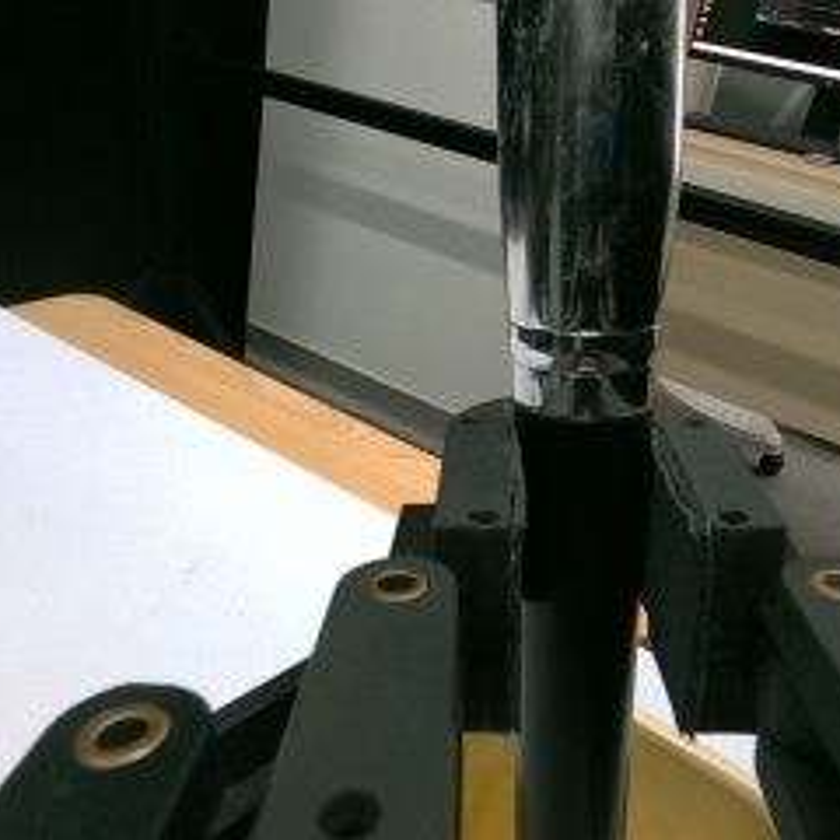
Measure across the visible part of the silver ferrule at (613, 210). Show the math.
Actual size ≈ 1.7 cm
Endpoints: (502, 210), (673, 210)
Size in pixels = 673 - 502 = 171 px
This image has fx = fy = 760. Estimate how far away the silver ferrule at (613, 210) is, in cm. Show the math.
Depth = focal length * actual size / size in pixels = 760 * 1.7 / 171 = 7.6 cm
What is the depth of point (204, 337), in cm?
160.0
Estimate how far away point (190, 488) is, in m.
0.395
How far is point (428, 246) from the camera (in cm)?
157.5
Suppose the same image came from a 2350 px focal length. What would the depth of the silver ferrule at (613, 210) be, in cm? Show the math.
Depth = focal length * actual size / size in pixels = 2350 * 1.7 / 171 = 23.4 cm
